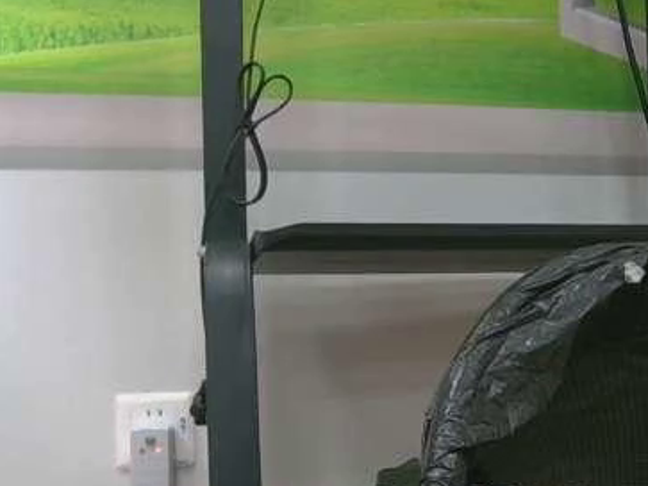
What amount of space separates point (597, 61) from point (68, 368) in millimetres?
757

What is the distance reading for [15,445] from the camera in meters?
0.79

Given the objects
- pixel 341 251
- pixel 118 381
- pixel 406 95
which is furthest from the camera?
pixel 406 95

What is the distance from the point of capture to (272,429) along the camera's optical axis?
0.82 meters

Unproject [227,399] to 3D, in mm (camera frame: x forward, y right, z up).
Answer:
(555, -76, -124)

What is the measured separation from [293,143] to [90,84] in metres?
0.23

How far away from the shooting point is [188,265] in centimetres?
83.5

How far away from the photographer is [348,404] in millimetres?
836

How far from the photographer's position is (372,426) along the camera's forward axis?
836mm

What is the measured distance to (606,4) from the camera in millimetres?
929

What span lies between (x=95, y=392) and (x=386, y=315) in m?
0.35

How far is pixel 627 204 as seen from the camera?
2.972 ft

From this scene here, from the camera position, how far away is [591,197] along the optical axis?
0.90 metres

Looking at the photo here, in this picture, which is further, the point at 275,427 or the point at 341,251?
the point at 275,427

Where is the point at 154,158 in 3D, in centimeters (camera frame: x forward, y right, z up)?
(84.3, -19.2, 9.5)

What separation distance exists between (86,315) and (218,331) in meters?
0.31

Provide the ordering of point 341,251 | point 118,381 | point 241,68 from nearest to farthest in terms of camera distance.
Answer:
point 341,251 → point 241,68 → point 118,381

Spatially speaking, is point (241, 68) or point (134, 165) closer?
point (241, 68)

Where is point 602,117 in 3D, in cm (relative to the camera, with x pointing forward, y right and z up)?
(91.3, 36.6, 16.6)

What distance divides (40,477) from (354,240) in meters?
0.49

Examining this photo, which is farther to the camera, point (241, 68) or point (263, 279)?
point (263, 279)

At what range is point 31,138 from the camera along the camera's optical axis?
83.0 centimetres

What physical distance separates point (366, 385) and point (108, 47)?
0.49m
